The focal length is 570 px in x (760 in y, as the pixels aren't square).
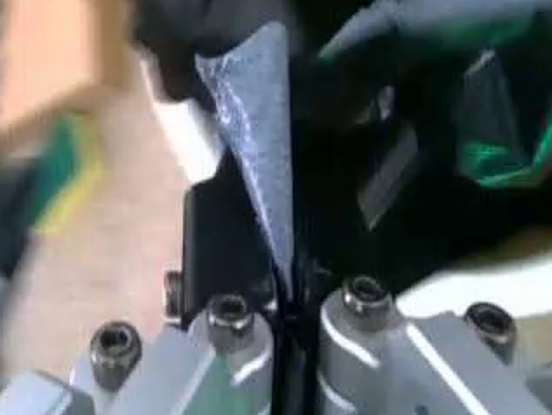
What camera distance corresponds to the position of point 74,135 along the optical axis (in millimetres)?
631

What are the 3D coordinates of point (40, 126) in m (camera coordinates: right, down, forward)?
(-0.291, -0.075, 0.660)

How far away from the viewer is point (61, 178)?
641 mm

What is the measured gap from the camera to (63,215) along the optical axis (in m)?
0.655

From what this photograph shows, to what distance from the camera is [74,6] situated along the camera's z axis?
61.3 centimetres

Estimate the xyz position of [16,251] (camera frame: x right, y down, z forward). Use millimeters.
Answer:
(-331, 43, 683)

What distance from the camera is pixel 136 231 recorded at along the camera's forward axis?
1.986 feet

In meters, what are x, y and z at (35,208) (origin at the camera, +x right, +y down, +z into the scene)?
(-0.298, 0.001, 0.665)

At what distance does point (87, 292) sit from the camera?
2.073 ft

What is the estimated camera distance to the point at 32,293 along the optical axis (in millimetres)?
676

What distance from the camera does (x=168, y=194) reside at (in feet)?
1.941

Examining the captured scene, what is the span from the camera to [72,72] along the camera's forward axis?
60.3cm
